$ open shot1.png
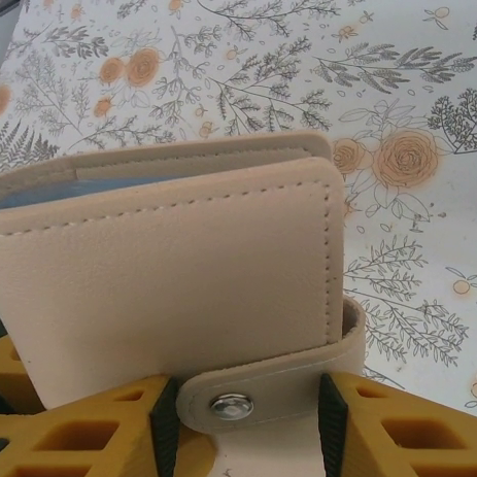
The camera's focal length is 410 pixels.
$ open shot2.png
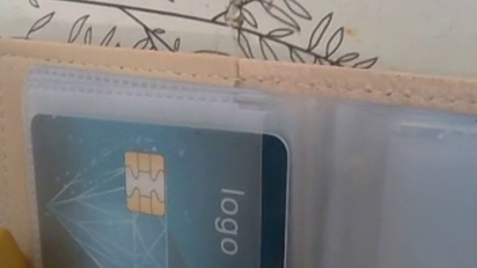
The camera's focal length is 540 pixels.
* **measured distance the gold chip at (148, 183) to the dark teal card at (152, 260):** 15 mm
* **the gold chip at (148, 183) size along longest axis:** 11 mm
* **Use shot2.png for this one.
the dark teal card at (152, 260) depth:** 99 mm
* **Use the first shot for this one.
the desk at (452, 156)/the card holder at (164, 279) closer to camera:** the card holder
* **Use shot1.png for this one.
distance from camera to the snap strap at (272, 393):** 89 mm
